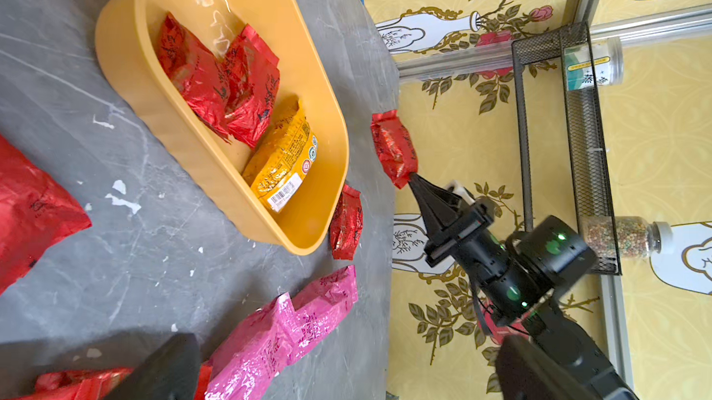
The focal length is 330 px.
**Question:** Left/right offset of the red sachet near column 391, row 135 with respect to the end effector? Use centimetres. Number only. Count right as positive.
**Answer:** 6.4

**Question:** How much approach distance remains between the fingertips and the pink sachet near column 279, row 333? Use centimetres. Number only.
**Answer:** 13.9

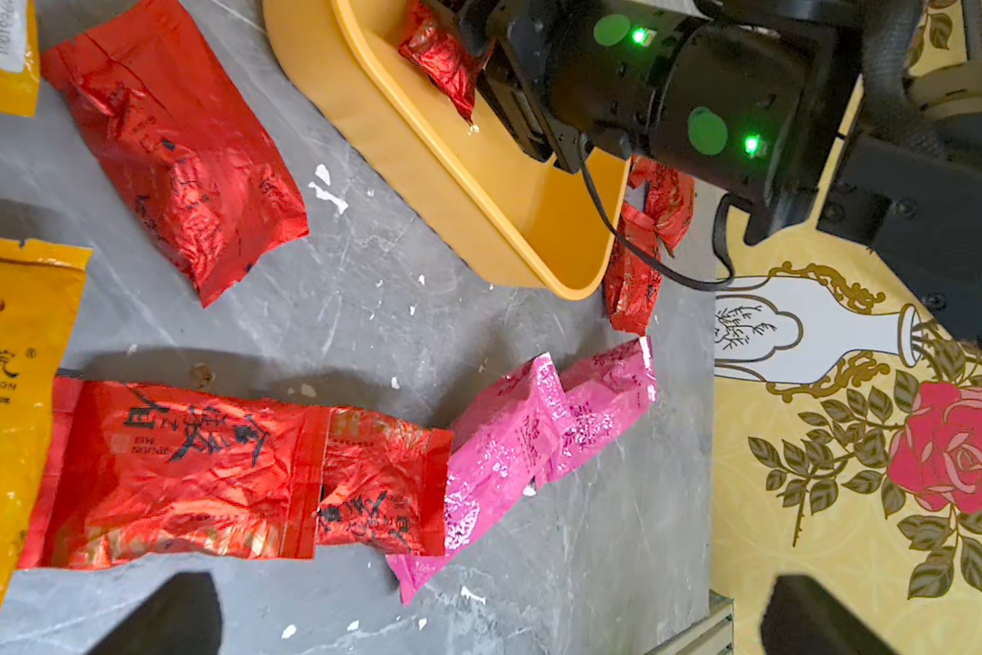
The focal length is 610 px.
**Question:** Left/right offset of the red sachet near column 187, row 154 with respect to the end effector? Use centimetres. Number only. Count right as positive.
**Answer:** -10.0

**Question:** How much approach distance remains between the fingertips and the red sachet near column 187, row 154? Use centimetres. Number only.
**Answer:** 14.1

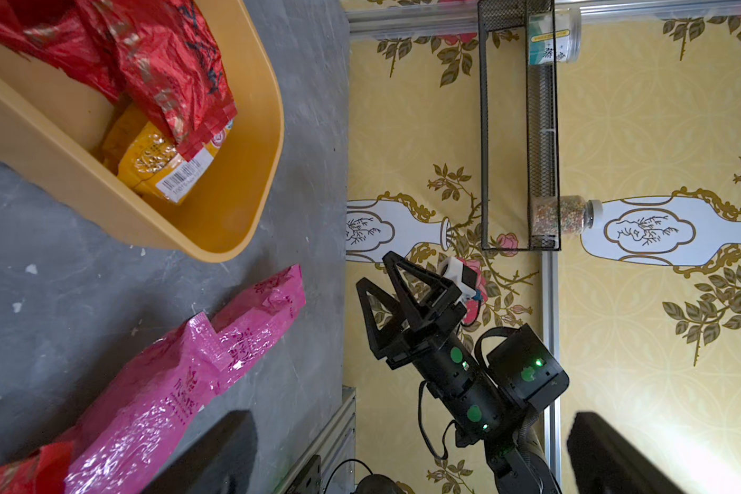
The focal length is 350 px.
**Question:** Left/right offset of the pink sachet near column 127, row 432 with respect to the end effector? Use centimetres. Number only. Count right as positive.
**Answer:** -15.0

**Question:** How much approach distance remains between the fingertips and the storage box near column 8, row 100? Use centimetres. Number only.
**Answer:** 6.1

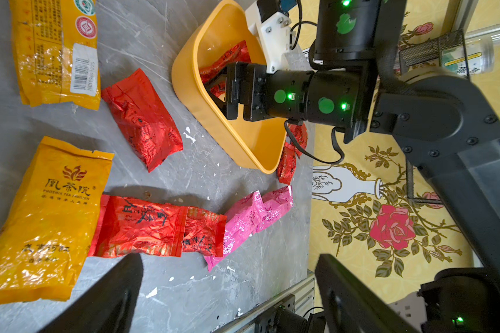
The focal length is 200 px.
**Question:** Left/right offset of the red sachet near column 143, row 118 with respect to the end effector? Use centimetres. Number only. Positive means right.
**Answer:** -8.6

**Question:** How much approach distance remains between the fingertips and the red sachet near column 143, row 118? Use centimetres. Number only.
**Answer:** 13.7

